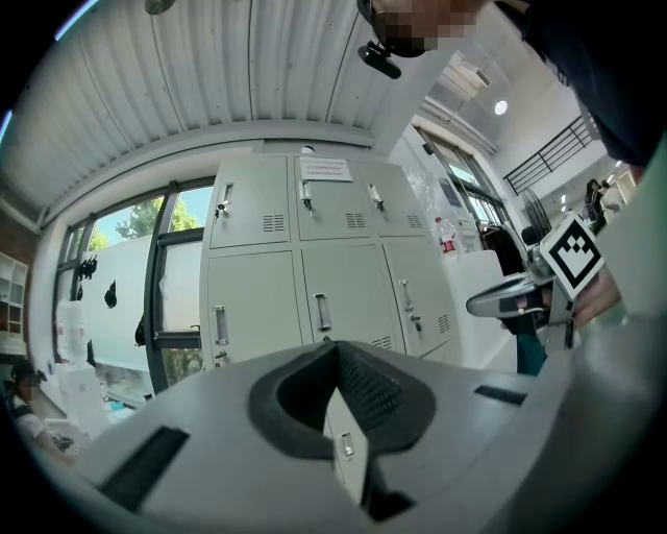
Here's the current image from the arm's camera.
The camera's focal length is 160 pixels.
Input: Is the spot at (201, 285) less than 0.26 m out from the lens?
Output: No.
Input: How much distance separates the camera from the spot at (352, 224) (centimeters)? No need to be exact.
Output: I'd estimate 56 cm.
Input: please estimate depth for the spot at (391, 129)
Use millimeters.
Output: Close to 1215 mm.
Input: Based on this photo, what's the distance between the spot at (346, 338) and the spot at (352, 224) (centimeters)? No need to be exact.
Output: Roughly 38 cm.
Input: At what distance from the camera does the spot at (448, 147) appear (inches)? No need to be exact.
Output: About 117 in.
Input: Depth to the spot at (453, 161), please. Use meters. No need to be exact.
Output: Close to 2.70 m.
